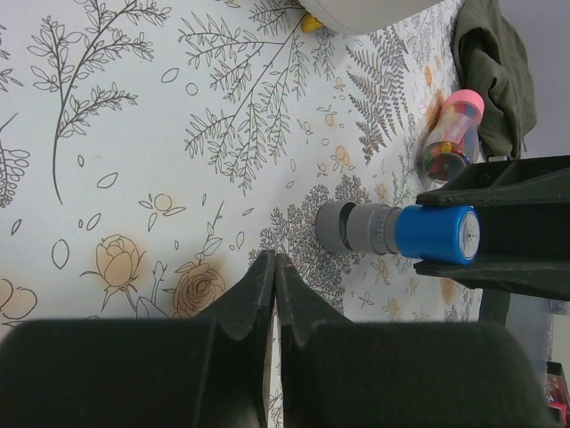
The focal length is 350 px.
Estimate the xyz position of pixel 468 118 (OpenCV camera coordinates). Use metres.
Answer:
(0.189, -0.098, 0.343)

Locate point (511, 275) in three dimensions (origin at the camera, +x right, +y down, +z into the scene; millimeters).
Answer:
(110, 27, 162)

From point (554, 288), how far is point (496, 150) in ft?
1.327

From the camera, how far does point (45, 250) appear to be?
0.377ft

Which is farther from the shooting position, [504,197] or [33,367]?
[504,197]

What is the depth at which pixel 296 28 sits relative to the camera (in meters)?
0.219

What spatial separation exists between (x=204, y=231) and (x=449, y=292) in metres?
0.316

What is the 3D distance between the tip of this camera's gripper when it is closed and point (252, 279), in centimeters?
4.1

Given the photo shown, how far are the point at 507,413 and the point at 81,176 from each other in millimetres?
135

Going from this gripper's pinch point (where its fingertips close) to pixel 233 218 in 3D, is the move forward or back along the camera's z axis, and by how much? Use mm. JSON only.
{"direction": "forward", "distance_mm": 23}

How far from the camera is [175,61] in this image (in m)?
0.155

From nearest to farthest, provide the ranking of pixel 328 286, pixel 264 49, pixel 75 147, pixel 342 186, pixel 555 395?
pixel 75 147 < pixel 264 49 < pixel 328 286 < pixel 342 186 < pixel 555 395

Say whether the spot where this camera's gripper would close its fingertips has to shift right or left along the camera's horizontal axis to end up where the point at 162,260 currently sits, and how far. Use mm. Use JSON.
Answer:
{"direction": "left", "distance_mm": 46}

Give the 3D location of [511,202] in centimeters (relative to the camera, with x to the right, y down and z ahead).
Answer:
(10.9, -0.7, 16.1)

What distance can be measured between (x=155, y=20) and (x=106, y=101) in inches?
1.81

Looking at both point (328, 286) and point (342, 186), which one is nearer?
point (328, 286)

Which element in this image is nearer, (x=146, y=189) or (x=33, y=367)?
(x=33, y=367)

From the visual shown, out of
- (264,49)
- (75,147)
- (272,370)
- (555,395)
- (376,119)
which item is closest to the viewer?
(272,370)

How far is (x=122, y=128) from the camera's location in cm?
13.6

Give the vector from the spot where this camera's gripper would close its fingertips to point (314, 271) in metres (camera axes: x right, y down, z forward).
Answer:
(0.024, 0.015, 0.065)

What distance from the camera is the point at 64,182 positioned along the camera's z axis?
0.395ft

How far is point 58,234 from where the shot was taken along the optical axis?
0.118 meters

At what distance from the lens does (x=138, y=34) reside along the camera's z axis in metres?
0.144

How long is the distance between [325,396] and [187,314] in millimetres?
132

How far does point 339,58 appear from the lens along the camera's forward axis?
0.252m

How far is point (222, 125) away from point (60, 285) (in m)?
0.099

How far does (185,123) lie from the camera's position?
15.7 cm
